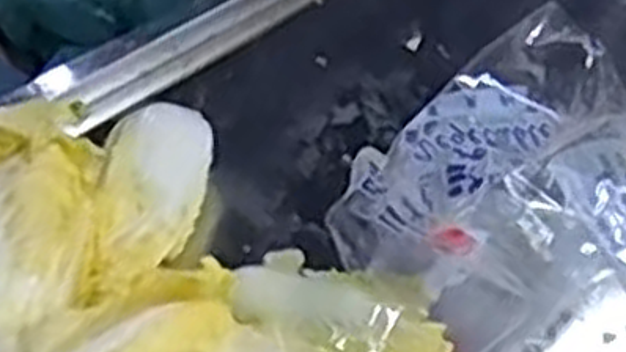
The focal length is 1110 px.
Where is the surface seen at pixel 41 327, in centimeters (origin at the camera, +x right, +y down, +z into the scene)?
(-11.9, 6.7, 51.0)

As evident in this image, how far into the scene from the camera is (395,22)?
731 mm

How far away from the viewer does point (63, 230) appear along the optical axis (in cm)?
54.4

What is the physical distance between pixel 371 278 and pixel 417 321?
0.127ft

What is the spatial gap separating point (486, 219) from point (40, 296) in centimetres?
23.4

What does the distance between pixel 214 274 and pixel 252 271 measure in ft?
0.15

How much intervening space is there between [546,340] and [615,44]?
223 millimetres

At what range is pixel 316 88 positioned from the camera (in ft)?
2.27

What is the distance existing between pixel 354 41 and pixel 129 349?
0.29 m

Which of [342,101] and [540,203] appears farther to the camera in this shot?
[342,101]

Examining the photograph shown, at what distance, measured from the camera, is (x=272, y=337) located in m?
0.55

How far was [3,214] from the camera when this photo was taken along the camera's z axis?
0.53 meters

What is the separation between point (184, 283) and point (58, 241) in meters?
0.06

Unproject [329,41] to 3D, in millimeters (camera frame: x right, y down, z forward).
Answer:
(11, -86, 725)

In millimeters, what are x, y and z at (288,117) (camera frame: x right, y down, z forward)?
(-14, -35, 672)

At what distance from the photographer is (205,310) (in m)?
0.53

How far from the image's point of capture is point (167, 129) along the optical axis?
61.8 cm

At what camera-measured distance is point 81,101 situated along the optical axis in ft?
2.21

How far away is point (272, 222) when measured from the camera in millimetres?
622
